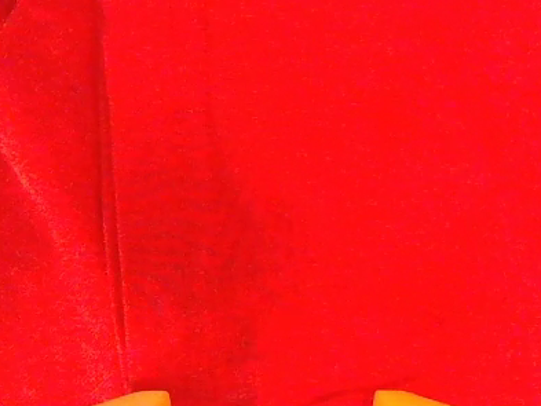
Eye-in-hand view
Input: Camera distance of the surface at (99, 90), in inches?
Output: 4.5
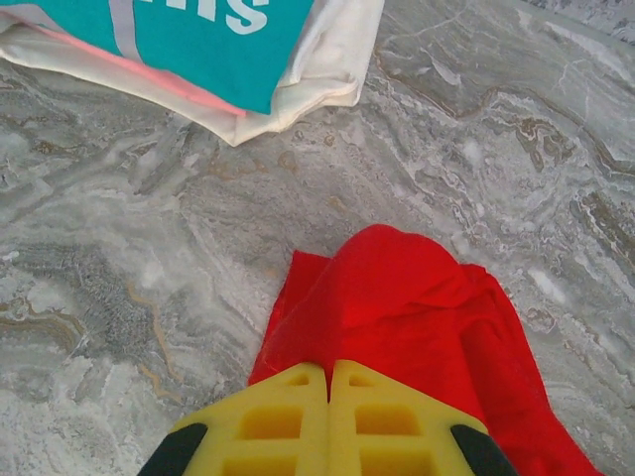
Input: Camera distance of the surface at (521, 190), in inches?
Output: 11.4
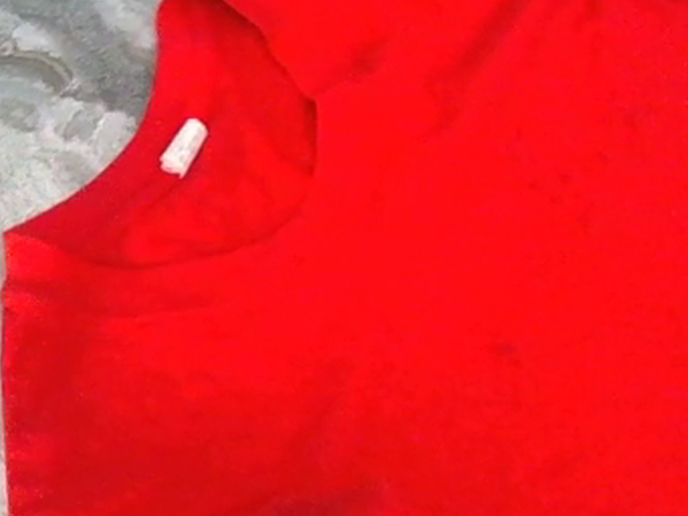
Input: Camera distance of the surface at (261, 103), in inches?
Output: 14.2
